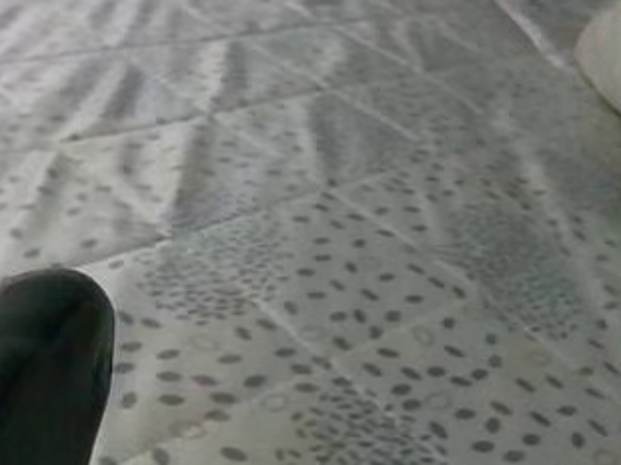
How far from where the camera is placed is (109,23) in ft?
1.922

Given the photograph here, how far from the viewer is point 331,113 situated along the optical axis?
1.718ft

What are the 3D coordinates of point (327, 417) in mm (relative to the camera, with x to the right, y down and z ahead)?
(6, 67, 294)

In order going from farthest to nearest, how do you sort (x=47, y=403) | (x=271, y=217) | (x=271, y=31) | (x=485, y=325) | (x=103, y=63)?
(x=271, y=31), (x=103, y=63), (x=271, y=217), (x=485, y=325), (x=47, y=403)

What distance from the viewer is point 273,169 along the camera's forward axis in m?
0.448

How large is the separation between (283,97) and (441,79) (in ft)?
0.460

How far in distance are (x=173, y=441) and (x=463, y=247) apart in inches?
7.71

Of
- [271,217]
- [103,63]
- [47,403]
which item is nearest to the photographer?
[47,403]

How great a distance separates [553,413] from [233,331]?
13.1 cm

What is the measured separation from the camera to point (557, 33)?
76.0 cm

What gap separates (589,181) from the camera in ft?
1.677

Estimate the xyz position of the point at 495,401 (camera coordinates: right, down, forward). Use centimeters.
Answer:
(7.3, 6.7, 31.7)

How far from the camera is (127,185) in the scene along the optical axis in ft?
1.340

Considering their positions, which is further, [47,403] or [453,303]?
[453,303]

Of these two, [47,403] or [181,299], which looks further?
[181,299]

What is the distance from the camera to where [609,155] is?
0.551m

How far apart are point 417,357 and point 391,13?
45.9cm

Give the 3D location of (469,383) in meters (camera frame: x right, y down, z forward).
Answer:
(0.064, 0.061, 0.324)

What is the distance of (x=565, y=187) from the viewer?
49.6 centimetres

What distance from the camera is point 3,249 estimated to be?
0.347 m

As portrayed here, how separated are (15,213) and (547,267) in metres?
0.258

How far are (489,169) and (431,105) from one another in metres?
0.086

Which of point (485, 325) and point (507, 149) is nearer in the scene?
point (485, 325)
